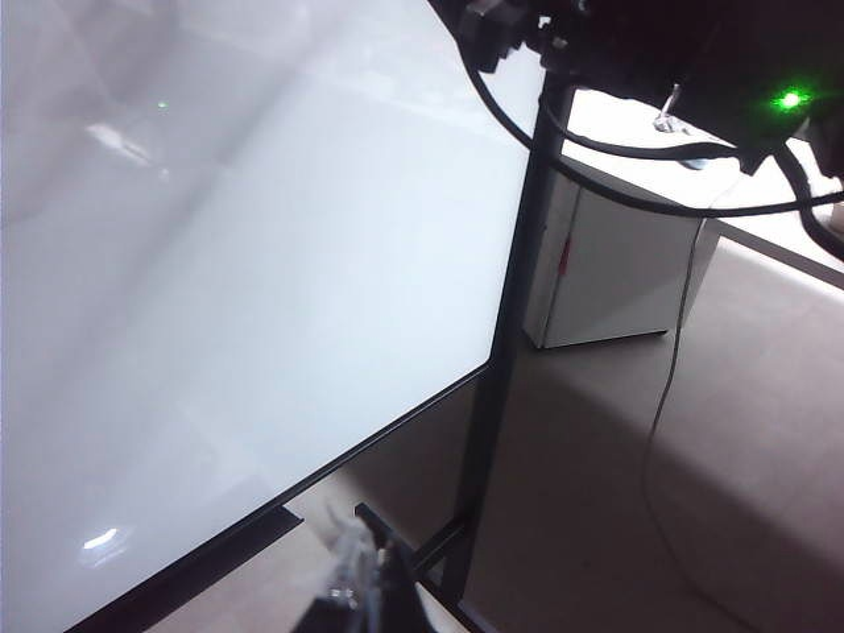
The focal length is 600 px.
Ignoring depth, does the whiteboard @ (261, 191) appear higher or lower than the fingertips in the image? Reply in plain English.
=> The whiteboard @ (261, 191) is higher in the image.
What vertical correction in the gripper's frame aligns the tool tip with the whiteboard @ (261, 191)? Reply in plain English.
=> The up/down offset of the whiteboard @ (261, 191) from the tool axis, in the gripper frame, is 41 millimeters down.
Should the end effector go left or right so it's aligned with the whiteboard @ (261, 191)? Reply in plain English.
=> Measured against the claw, the whiteboard @ (261, 191) lies left.
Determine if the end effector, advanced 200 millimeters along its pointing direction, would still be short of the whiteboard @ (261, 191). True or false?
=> true
